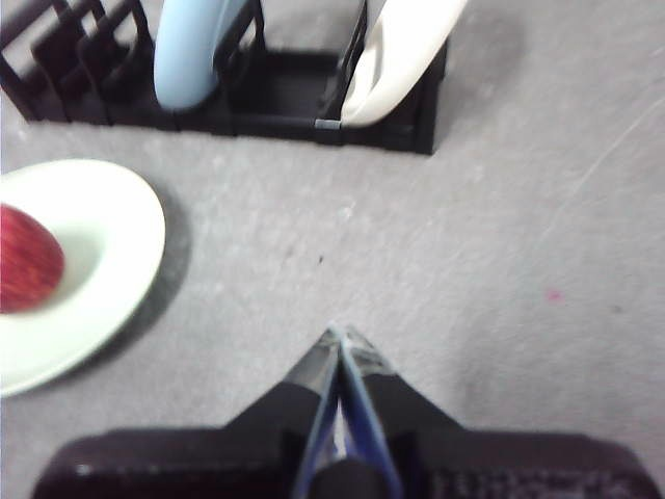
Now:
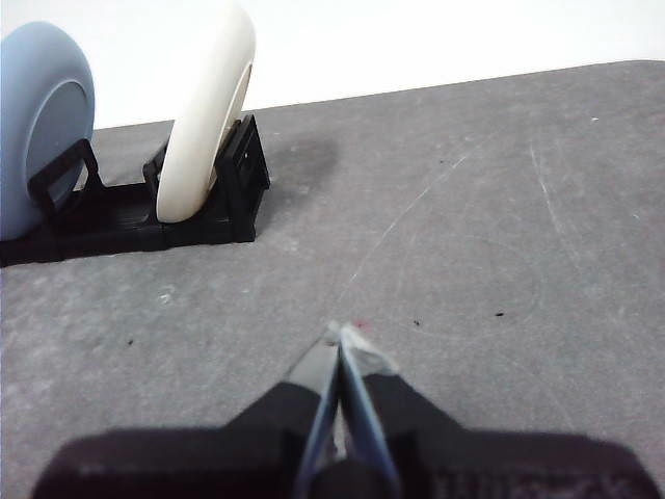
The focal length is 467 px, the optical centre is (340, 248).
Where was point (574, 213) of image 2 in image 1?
out of view
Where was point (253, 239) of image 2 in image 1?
[431, 152]
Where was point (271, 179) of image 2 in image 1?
[448, 65]
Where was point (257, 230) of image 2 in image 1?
[435, 140]
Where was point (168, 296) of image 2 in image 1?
[351, 211]
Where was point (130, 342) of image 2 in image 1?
[321, 259]
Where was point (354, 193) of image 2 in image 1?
[548, 108]
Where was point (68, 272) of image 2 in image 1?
[244, 156]
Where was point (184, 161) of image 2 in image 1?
[398, 79]
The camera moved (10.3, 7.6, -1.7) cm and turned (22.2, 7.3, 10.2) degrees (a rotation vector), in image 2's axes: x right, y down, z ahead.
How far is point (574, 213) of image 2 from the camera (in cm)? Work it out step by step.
Match in image 1: out of view, so can't triangulate
Depth by eye ≈ 38.7 cm
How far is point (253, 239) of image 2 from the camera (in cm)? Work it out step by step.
Match in image 1: (431, 152)
Lens distortion: small
Without the rotation = (431, 152) rotated by (-22.2, -7.3, -10.2) degrees = (368, 326)
Parallax in x = 368 - 253 = 115 px
Pixels from centre = 368 - 340 = 28 px
Depth = (focal length × move right - pixels from centre × move ahead) / parallax = (467 × 10.3 - 28 × (-1.7)) / 115 = (4810.1 - (-47.6)) / 115 = 4857.7 / 115 = 42.2 cm
